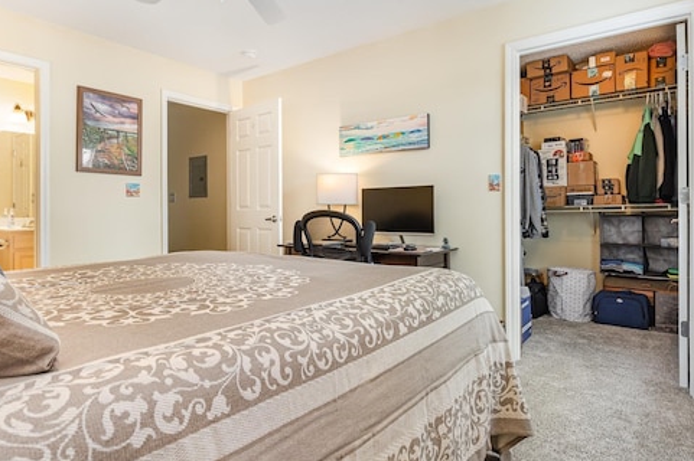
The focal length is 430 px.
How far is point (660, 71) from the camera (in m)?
3.67
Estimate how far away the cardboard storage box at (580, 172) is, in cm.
430.5
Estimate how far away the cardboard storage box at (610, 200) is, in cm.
414.1
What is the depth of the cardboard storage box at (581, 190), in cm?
431.2
